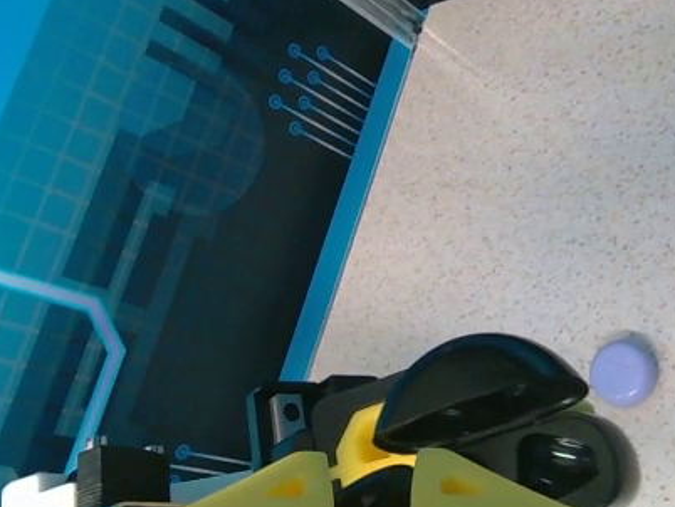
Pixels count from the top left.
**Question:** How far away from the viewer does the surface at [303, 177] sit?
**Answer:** 87.5 centimetres

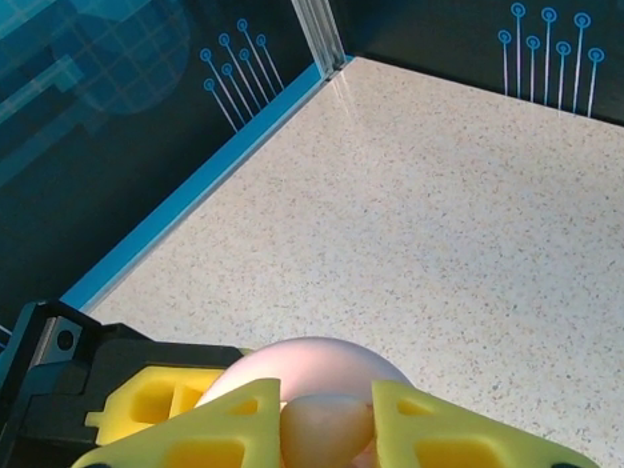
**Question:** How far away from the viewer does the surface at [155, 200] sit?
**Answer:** 78.2 centimetres

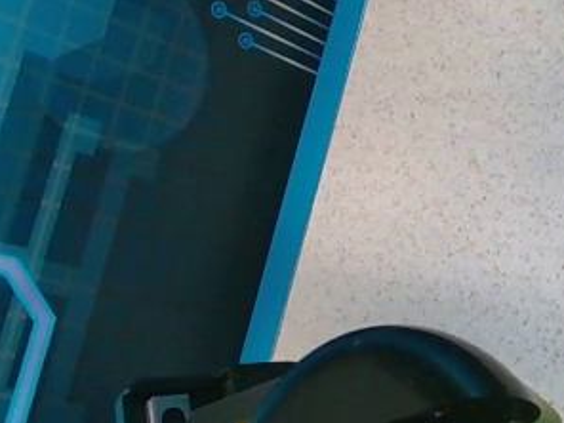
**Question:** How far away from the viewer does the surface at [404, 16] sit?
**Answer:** 74.9 centimetres

